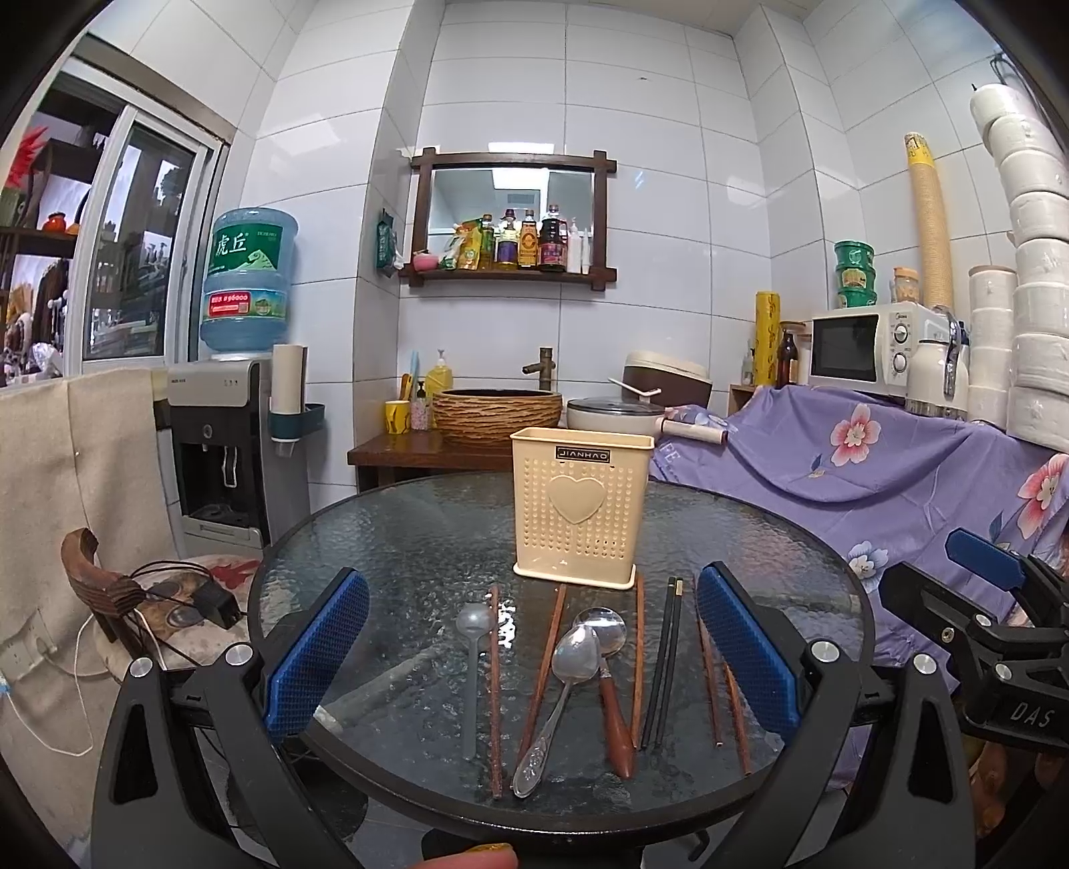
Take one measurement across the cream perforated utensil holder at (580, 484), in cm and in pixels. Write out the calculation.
Physical size ≈ 13.0 cm
Edge pixels: (515, 503), (641, 513)
Size in the image = √((641 − 515)² + (513 − 503)²) = 126 px
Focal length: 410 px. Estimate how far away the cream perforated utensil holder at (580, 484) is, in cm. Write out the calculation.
Distance = focal length × physical size / size in the image = 410 × 13.0 / 126 = 42.3 cm
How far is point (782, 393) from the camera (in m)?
1.139
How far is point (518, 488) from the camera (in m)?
0.424
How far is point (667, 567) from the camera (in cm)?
46.6
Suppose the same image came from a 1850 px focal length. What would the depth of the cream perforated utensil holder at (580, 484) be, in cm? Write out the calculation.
Distance = focal length × physical size / size in the image = 1850 × 13.0 / 126 = 190.9 cm
